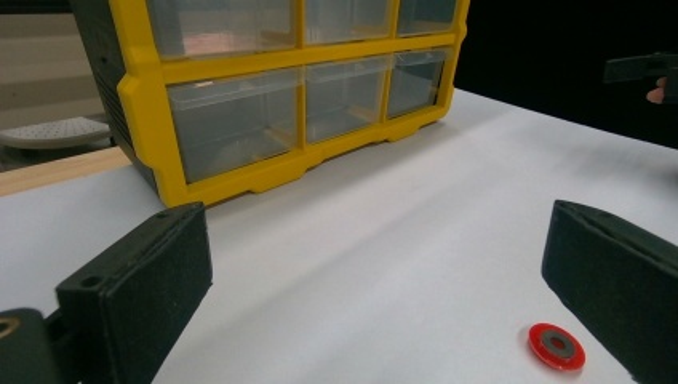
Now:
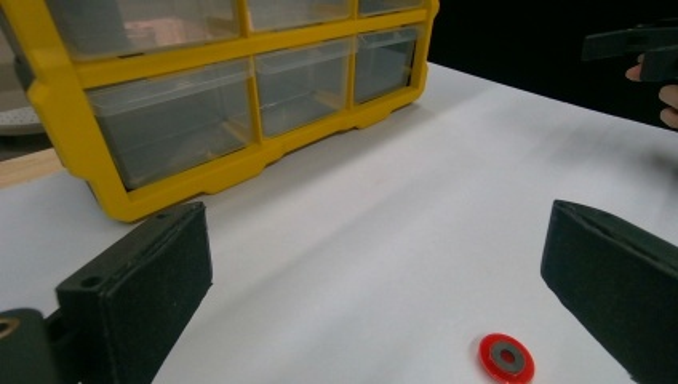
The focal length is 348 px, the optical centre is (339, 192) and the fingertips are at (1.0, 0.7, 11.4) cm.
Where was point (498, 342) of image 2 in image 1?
[547, 330]
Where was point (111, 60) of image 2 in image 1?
[188, 60]
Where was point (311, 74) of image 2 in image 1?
[345, 91]
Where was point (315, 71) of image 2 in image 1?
[349, 88]
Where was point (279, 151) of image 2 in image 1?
[319, 156]
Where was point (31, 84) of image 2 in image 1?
[122, 77]
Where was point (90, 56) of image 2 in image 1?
[171, 57]
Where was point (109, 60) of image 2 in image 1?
[187, 60]
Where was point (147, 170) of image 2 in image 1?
[203, 166]
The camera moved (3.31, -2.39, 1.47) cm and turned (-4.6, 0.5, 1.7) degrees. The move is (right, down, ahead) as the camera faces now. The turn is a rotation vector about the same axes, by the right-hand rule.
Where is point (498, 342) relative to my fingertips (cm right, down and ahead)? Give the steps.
Same point in image 1: (547, 330)
Lens distortion: small
Without the rotation = (547, 330) rotated by (4.6, -0.5, -1.7) degrees = (541, 292)
Shift in y = 292 - 342 = -50 px
Pixels from centre = 292 - 192 = 100 px
Depth = (focal length × move down - pixels from centre × move ahead) / shift = (348 × (-2.39) - 100 × 1.47) / (-50) = (-831.72 - 147) / (-50) = -978.72 / (-50) = 19.6 cm
Right of the camera = (x - centre x) × depth / focal length = (498 - 339) × 19.6 / 348 = 9.0 cm
Down from the camera = (y - centre y) × depth / focal length = (342 - 192) × 19.6 / 348 = 8.4 cm
Offset = (right, down, depth) - fingertips = (9.0, 8.4, 19.6) - (1.0, 0.7, 11.4) = (8.0, 7.7, 8.2) cm
Between the fingers? no
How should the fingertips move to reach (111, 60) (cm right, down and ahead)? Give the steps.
Same point in image 1: (188, 60)
Lens distortion: small
Without the rotation = (188, 60) rotated by (4.6, -0.5, -1.7) degrees = (175, 31)
Shift in x = 175 - 111 = 64 px
Pixels from centre = 175 - 339 = -164 px
Depth = (focal length × move right - pixels from centre × move ahead) / shift = (348 × 3.31 - (-164) × 1.47) / 64 = (1151.88 - (-241.08)) / 64 = 1392.96 / 64 = 21.8 cm
Right of the camera ≈ -14.5 cm
Down from the camera ≈ -8.3 cm
Offset = (right, down, depth) - fingertips = (-14.5, -8.3, 21.8) - (1.0, 0.7, 11.4) = (-15.5, -9.0, 10.4) cm
Between the fingers? no
